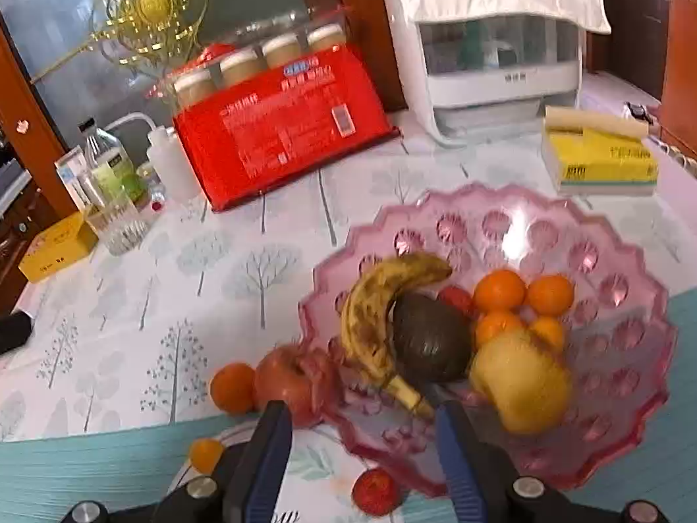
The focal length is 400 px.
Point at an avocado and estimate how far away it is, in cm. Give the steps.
Location: (429, 329)
Endpoints: (432, 297), (432, 382)
Span in the image = 382 - 297 = 85 px
Real span ≈ 6.3 cm
Depth = focal length · real span / span in the image = 400 · 6.3 / 85 = 29.6 cm
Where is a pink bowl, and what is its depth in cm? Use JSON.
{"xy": [619, 340], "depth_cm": 25.6}
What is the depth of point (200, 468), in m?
0.28
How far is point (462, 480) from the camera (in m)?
0.09
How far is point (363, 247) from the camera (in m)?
0.34
